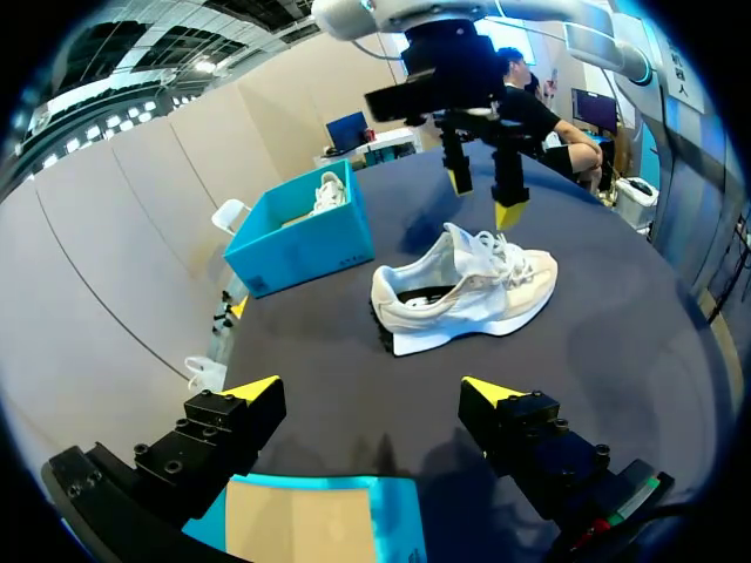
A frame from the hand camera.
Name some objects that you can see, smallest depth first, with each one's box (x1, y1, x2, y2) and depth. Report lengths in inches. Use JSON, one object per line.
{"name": "white sneaker", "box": [371, 223, 557, 357], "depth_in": 10.6}
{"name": "blue box", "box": [224, 160, 373, 298], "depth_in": 18.3}
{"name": "white sneaker", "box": [310, 171, 346, 216], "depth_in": 22.8}
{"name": "computer monitor", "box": [326, 111, 367, 152], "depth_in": 59.6}
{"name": "white desk", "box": [313, 127, 422, 168], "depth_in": 61.9}
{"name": "white chair", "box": [211, 199, 251, 237], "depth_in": 63.6}

